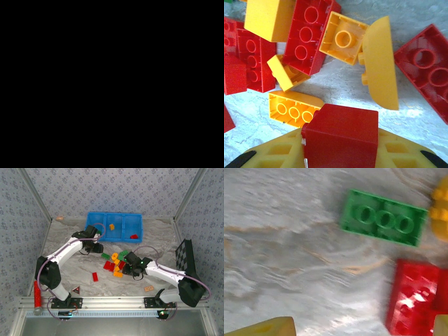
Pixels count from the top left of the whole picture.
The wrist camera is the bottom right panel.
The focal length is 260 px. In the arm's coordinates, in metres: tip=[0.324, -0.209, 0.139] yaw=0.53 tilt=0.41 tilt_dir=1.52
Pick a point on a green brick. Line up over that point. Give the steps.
Green brick: pixel (383, 217)
Where the gripper would land: (328, 260)
Error right in the picture: about 0.042 m
Error up in the picture: about 0.036 m
Picture right, in the arm's axes = (cos(yaw), sin(yaw)) = (cos(0.53), sin(0.53)) = (0.863, 0.506)
Picture up, in the arm's axes = (-sin(yaw), cos(yaw)) = (-0.506, 0.863)
Move = error right * picture right + error up * picture up = 0.042 * (0.863, 0.506) + 0.036 * (-0.506, 0.863) = (0.018, 0.052) m
Target = tip + move = (0.324, -0.209) + (0.018, 0.052) = (0.342, -0.157) m
Length of the move = sqrt(0.018^2 + 0.052^2) = 0.055 m
Lined up already (within 0.02 m)? 0.055 >= 0.02, so no
